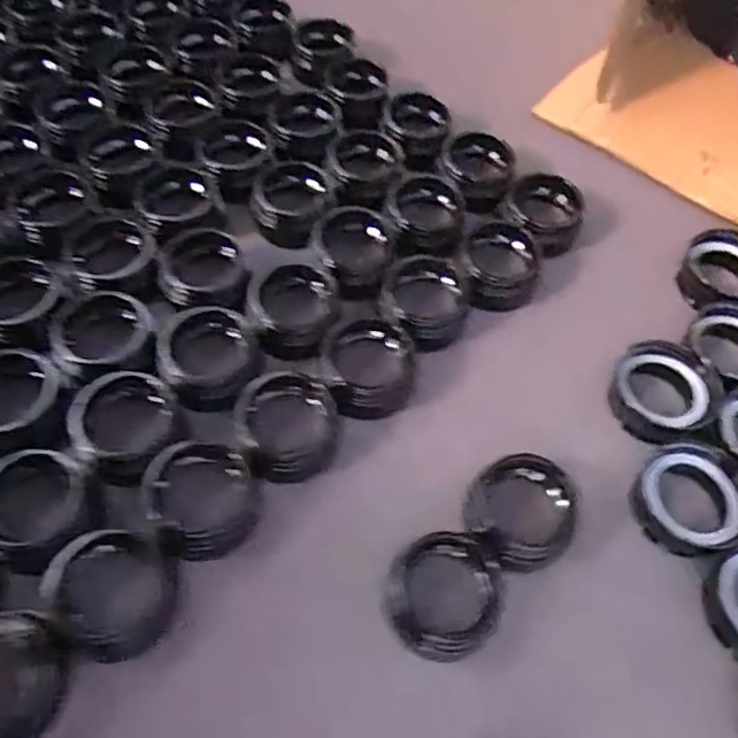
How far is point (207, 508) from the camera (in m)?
0.39
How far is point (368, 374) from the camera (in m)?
0.44
